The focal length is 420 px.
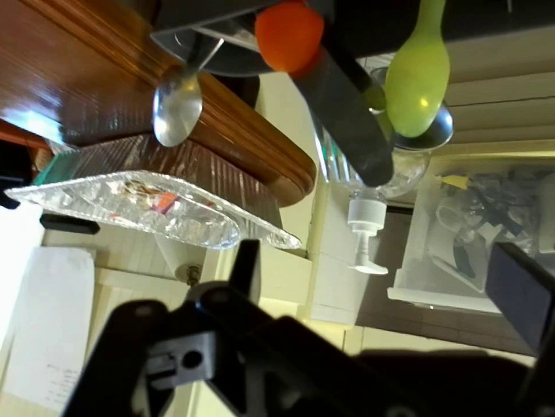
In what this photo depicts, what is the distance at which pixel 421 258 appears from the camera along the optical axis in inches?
32.84

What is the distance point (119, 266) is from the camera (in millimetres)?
2248

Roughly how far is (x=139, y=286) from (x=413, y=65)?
2.131m

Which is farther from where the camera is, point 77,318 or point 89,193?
point 77,318

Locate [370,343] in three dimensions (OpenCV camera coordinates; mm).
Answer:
(227, 328, 1024)

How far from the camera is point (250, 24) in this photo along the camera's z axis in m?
0.254

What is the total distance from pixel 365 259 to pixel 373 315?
738 millimetres

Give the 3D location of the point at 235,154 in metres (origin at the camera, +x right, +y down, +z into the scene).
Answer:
(-0.046, -0.059, 0.469)

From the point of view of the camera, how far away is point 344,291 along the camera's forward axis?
37.66 inches

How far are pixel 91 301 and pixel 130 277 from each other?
0.260m

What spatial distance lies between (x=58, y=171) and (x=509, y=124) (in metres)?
0.727

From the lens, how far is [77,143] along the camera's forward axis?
0.511 m

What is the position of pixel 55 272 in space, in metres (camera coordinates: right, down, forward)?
(-1.248, 0.361, 2.433)

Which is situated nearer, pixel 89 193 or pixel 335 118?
pixel 335 118

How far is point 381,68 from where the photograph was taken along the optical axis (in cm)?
24.6

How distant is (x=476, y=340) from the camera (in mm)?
922

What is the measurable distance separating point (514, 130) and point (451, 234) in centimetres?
22.7

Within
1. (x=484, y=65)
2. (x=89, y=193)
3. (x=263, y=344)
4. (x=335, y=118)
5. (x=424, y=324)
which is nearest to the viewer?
(x=263, y=344)

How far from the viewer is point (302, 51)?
0.199 m

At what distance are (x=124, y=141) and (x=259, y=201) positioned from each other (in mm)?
163

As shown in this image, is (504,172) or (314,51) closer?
(314,51)

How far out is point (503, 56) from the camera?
0.690 metres

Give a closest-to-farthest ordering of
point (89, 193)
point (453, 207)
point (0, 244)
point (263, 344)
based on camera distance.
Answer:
1. point (263, 344)
2. point (89, 193)
3. point (453, 207)
4. point (0, 244)
